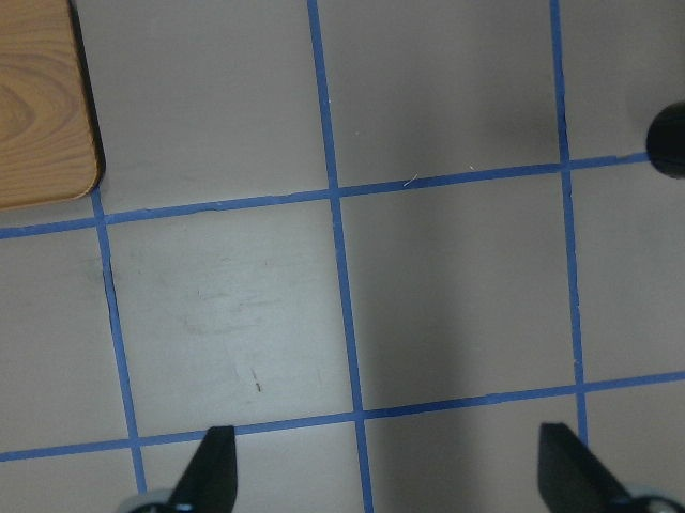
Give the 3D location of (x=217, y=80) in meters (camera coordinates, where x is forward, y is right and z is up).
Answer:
(0.498, -0.130, 0.176)

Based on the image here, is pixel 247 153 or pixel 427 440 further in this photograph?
pixel 427 440

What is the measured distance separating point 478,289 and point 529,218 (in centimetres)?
9.0

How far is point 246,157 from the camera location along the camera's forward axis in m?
0.505

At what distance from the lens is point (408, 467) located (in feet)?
1.773

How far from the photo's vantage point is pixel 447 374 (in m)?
0.532

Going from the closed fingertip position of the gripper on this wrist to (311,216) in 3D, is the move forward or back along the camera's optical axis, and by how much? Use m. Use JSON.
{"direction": "forward", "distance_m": 0.352}

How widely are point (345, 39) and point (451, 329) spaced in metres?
0.319

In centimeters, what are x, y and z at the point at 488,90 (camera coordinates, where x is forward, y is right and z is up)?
(50.5, 14.4, 16.9)

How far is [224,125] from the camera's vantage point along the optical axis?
1.646 ft

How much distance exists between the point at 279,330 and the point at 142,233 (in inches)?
6.83

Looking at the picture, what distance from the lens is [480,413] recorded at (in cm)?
53.7

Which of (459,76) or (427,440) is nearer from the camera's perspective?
(459,76)

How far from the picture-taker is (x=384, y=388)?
53.1 cm

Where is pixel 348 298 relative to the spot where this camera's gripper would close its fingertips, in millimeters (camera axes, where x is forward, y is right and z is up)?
(361, -11, 13)

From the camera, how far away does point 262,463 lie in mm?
536

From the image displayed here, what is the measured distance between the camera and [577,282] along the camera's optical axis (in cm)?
52.6

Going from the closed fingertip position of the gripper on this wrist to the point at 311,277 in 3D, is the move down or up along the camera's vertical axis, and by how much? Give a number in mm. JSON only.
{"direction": "up", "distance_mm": 35}

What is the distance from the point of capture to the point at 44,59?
0.489 metres

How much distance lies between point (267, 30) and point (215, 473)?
18.37 inches

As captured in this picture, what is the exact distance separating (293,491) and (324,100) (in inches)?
16.45

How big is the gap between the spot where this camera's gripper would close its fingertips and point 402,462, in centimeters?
41.7

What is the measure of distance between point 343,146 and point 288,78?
0.087 metres

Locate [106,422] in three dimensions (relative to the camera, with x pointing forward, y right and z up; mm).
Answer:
(527, -257, -179)
